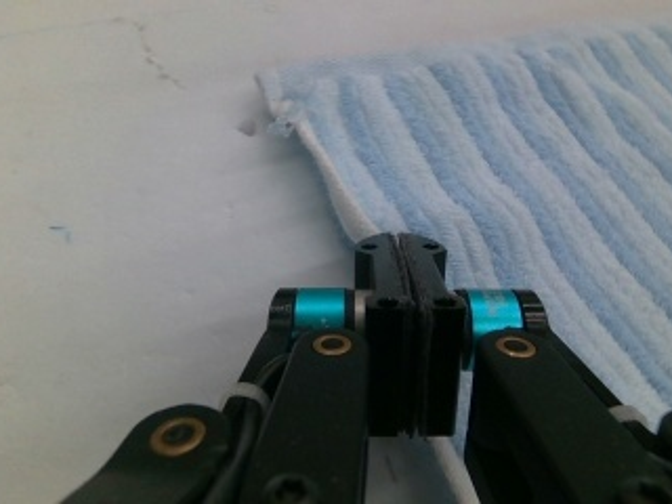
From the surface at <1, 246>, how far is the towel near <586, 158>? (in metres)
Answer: It comes to 0.17 metres.
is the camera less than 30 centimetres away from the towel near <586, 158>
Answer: yep
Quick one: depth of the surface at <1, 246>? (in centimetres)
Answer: Approximately 11 centimetres.
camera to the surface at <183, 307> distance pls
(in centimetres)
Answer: It's roughly 11 centimetres from the lens.
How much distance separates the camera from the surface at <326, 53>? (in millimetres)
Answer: Looks like 167 millimetres.
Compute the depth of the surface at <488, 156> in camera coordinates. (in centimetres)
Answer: 14 centimetres.
